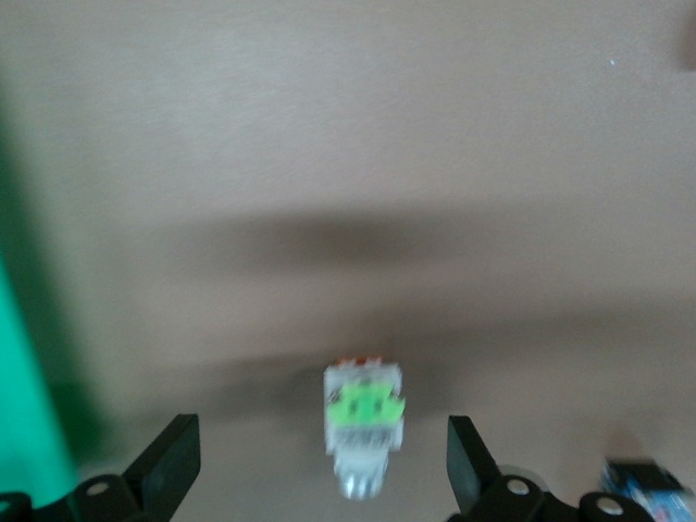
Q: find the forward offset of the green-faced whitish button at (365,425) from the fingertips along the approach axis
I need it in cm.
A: Approx. 4.3 cm.
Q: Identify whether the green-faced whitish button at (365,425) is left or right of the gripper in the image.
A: Right.
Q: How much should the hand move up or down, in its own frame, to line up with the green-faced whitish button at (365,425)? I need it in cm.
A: 2.1 cm down.
